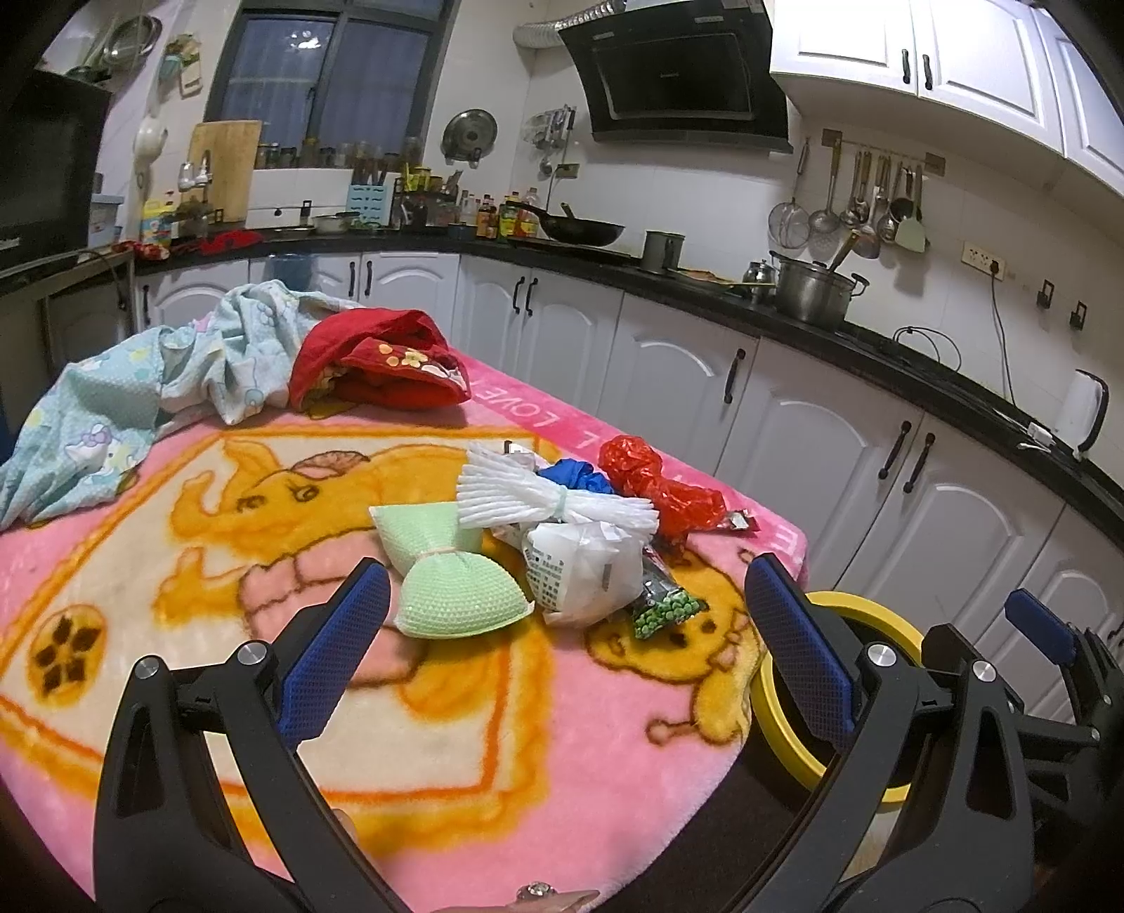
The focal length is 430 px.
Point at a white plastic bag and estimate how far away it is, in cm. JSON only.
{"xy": [584, 576], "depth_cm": 24.4}
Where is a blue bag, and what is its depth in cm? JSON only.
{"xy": [577, 475], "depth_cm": 33.6}
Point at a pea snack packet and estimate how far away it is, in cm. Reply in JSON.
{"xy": [661, 605], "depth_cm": 26.4}
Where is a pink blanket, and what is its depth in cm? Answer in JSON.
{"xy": [491, 717], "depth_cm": 20.5}
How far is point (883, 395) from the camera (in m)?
0.66
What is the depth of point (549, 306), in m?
1.29
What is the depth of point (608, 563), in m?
0.24
